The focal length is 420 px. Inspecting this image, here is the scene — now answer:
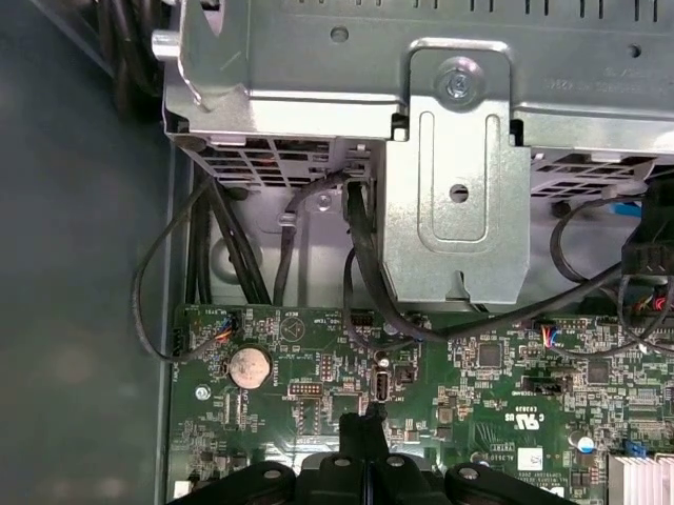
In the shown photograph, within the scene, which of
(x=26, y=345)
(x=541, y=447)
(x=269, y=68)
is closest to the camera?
(x=26, y=345)

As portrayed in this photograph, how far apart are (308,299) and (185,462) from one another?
0.340 feet

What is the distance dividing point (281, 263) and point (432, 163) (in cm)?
11.7

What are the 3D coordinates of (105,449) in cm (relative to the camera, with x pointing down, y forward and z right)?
(7.2, 15.5, -8.6)

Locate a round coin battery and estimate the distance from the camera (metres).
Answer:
[250,364], 0.208 metres

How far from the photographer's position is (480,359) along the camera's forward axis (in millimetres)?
217

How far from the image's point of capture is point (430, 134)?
13.8 centimetres

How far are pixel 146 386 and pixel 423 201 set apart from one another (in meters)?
0.149

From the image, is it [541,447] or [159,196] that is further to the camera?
[541,447]

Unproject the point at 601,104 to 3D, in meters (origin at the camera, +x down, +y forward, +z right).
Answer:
(-0.052, 0.140, 0.090)

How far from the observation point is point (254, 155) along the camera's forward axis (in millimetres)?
165

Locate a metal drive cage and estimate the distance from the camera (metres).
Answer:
(453,201), 0.137 metres

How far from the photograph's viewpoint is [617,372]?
21.9 centimetres

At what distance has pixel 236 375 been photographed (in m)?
0.208

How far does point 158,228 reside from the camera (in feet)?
0.641

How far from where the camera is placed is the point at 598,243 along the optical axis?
0.778 feet

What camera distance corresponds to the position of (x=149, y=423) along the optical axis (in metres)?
0.193

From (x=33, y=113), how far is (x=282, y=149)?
7.7 cm

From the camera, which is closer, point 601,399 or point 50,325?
point 50,325
